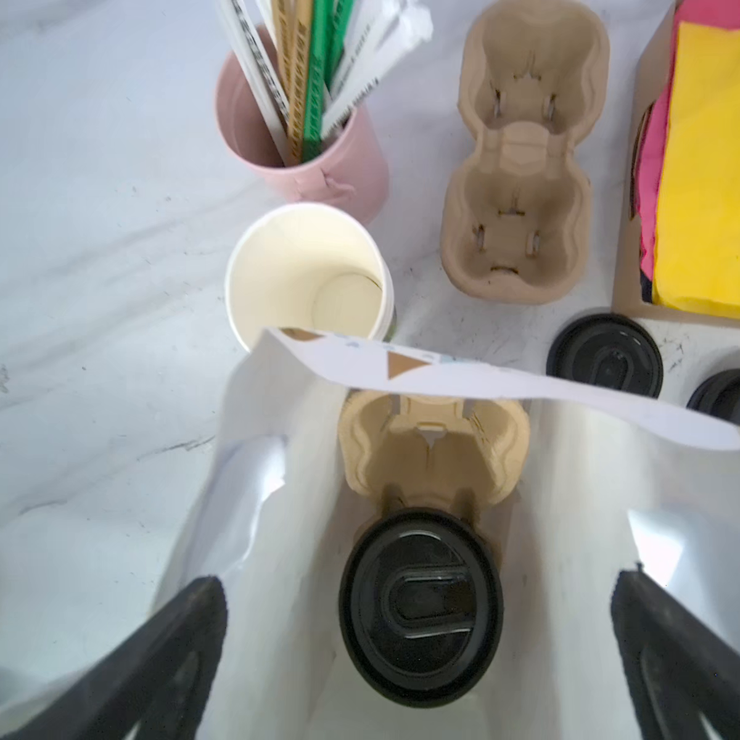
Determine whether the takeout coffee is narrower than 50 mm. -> Nope
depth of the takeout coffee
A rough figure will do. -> Around 215 mm
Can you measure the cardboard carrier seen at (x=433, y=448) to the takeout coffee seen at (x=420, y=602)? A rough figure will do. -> Around 91 mm
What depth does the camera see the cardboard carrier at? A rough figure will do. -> Around 282 mm
